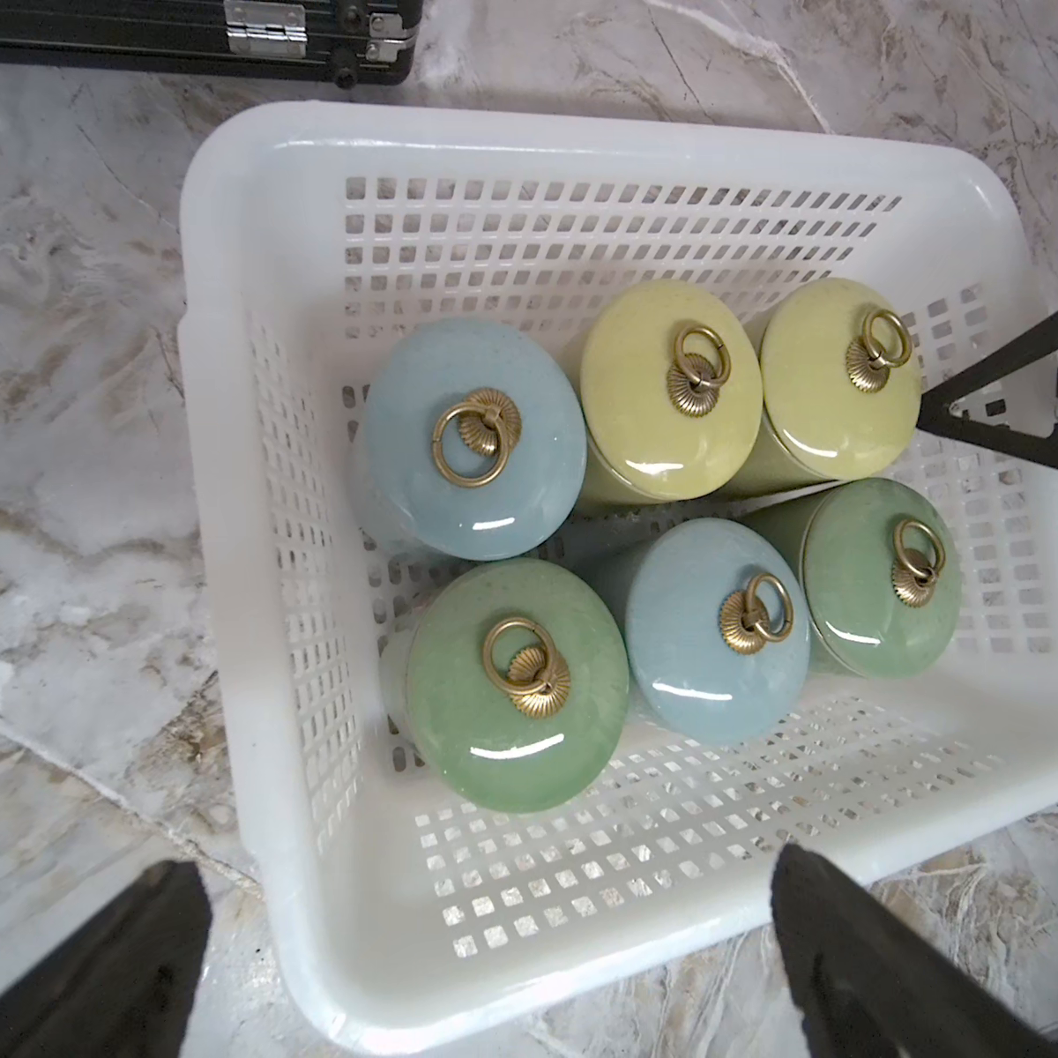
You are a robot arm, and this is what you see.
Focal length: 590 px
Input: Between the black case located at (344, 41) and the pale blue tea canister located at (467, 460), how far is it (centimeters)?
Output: 20.8 cm.
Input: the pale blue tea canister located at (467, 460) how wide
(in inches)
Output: 3.0 in.
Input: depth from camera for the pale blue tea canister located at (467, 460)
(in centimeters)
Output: 18.7 cm.
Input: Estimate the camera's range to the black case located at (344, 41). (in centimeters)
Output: 26.3 cm.
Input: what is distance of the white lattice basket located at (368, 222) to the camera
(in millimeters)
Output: 208 mm.
